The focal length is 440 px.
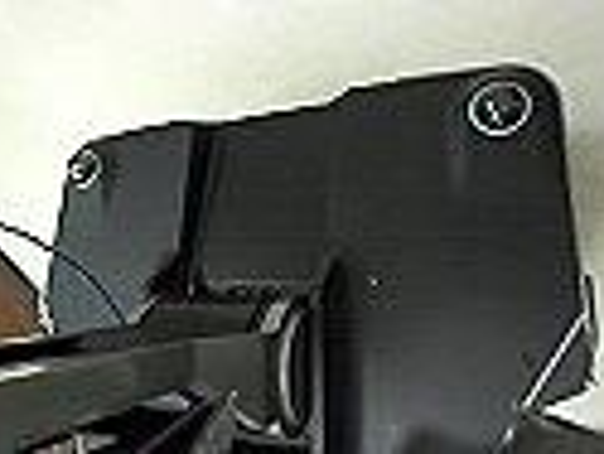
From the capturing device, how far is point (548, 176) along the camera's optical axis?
0.40 m

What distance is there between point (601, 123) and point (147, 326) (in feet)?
2.18

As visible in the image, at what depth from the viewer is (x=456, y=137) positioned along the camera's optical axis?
42.9cm

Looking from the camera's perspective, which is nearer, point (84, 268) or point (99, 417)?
point (99, 417)

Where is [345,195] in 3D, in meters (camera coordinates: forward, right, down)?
(0.455, 0.045, -0.033)

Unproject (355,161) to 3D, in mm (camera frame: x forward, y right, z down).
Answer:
(459, 56, -69)

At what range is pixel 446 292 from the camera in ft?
1.34

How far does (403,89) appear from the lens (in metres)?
0.46

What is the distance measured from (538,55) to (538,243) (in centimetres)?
42.8

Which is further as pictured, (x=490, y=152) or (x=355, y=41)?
(x=355, y=41)

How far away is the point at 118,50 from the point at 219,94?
1.024ft

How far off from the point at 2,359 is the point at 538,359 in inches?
15.65

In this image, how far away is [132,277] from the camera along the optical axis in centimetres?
55.1

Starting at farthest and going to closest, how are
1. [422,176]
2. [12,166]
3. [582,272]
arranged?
[12,166]
[422,176]
[582,272]

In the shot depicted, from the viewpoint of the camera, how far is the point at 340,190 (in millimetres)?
458

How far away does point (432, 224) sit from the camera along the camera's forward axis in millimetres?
423

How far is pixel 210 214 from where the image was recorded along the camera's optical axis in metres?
0.57

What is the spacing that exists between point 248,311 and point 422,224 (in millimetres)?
186

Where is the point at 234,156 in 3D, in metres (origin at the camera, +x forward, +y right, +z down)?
(0.573, -0.089, -0.092)

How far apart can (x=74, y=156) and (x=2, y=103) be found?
719 mm

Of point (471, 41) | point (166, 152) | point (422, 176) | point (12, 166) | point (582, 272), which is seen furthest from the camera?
point (12, 166)

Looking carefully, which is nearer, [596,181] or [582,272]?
[582,272]

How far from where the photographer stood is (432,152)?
43.4cm
